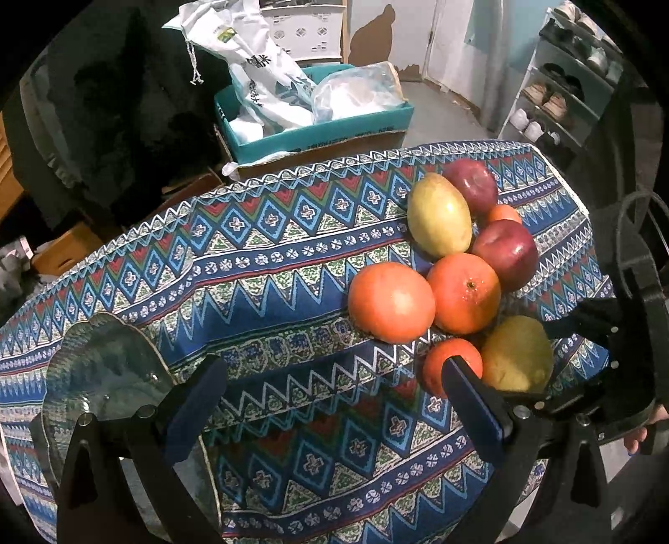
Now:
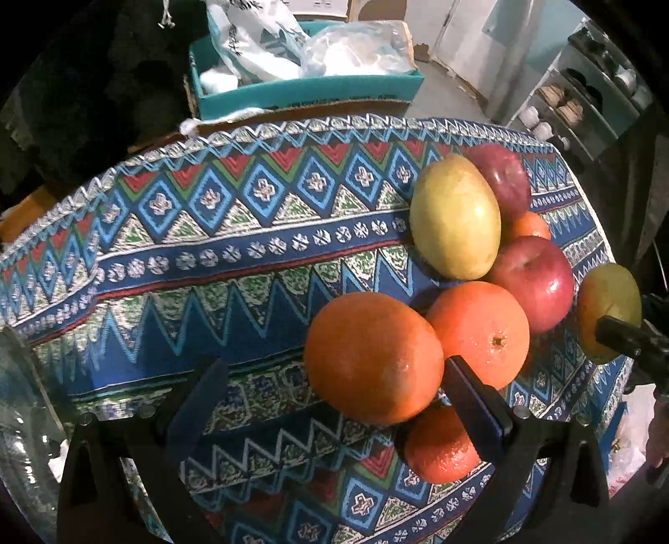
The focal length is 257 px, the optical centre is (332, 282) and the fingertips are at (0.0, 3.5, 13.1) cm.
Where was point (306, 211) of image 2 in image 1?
[338, 225]
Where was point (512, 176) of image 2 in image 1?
[479, 180]
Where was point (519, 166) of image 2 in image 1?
[484, 171]
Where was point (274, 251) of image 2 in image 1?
[319, 251]
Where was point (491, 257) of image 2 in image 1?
[465, 237]
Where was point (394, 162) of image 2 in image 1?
[393, 184]
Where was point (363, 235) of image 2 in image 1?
[377, 237]
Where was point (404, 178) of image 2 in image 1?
[402, 195]
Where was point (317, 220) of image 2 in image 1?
[346, 230]
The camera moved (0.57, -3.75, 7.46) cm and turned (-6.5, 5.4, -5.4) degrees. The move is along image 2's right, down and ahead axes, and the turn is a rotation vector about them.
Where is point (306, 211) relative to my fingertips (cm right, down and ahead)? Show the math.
Same point in image 1: (338, 225)
Lens distortion: small
Without the rotation = (338, 225) rotated by (6.5, -5.4, 5.4) degrees = (320, 193)
Parallax in y = 193 − 211 = -18 px
Pixels from centre = 193 − 282 = -89 px
Depth = (focal length × move down − pixels from centre × move ahead) ÷ parallax = (257 × (-3.75) − (-89) × 7.46) ÷ (-18) = (-963.75 − (-663.94)) ÷ (-18) = -299.81 ÷ (-18) = 16.7 cm
Right of the camera = (x − centre x) × depth ÷ focal length = (306 − 332) × 16.7 ÷ 257 = -1.7 cm
Down from the camera = (y − centre y) × depth ÷ focal length = (211 − 282) × 16.7 ÷ 257 = -4.6 cm
From the fingertips = (right, down, depth) − fingertips = (-1.7, -4.6, 16.7) − (0.0, 3.5, 13.1) = (-1.7, -8.1, 3.6) cm
Would the fingertips close on that exact spot? no
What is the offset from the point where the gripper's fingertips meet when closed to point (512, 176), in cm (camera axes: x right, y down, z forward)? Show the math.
Same point in image 1: (479, 180)
Lens distortion: too large to triangulate
Depth by eye ≈ 14.7 cm
Right of the camera ≈ 13.7 cm
Down from the camera ≈ -8.0 cm
From the fingertips = (right, down, depth) − fingertips = (13.7, -8.0, 14.7) − (0.0, 3.5, 13.1) = (13.7, -11.5, 1.6) cm
Would the fingertips close on that exact spot? no
